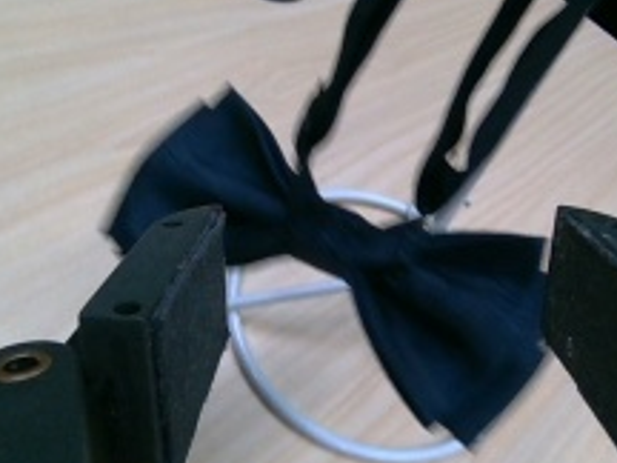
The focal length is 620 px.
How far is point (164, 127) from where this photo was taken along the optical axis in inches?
12.57

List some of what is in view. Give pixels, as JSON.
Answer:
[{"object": "dark navy bow tie", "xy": [372, 284]}]

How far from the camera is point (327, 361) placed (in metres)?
0.258

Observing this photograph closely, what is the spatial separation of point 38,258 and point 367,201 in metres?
0.155

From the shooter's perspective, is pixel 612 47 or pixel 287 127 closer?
pixel 287 127

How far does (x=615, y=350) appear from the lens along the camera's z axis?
0.083 m

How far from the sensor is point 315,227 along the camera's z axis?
156 mm

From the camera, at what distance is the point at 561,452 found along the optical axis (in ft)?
0.850

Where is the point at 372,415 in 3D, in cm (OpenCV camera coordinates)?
(2.6, 7.5, 24.8)

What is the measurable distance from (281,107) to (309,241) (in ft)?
0.686

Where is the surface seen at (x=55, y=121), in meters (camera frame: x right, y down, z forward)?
(-0.119, -0.052, 0.304)

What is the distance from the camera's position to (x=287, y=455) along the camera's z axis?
0.754 ft

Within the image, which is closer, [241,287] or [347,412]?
[347,412]

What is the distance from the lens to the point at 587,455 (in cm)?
26.1

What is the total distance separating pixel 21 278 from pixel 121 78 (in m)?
0.130

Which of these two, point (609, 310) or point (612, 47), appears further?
point (612, 47)

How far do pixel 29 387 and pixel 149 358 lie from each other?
0.013 meters

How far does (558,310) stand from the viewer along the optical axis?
0.331 ft
